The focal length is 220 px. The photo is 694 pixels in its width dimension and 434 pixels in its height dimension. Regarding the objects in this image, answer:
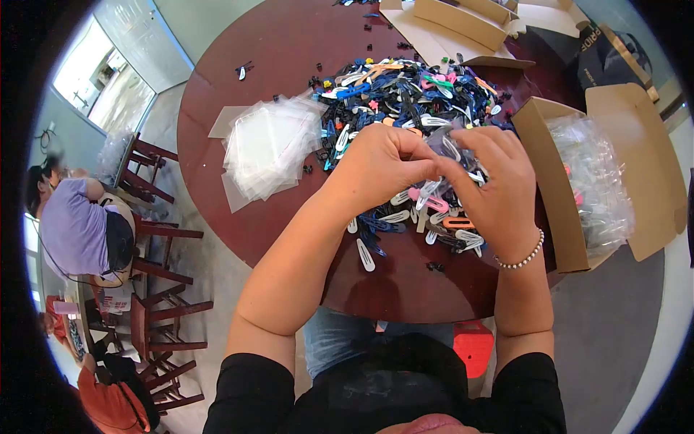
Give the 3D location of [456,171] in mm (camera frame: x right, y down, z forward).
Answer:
(81, -41, 187)

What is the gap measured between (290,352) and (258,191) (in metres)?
0.246

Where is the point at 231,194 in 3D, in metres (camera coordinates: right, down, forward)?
(-0.224, -0.038, 0.319)

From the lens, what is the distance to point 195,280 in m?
1.033

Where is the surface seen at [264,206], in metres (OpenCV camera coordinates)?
(-0.157, -0.017, 0.319)

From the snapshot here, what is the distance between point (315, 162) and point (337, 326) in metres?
0.373

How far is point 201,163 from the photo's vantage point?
0.337 metres

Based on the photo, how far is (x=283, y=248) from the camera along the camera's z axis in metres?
0.220

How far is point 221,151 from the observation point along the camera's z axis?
0.338 meters

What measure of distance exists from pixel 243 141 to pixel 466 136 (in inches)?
13.45

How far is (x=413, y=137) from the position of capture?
201mm

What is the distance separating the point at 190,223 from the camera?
105.2 cm

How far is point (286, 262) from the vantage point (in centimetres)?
21.6

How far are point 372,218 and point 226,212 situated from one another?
0.241 meters

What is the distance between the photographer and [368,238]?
1.010 ft

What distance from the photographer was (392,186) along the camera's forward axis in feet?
0.649
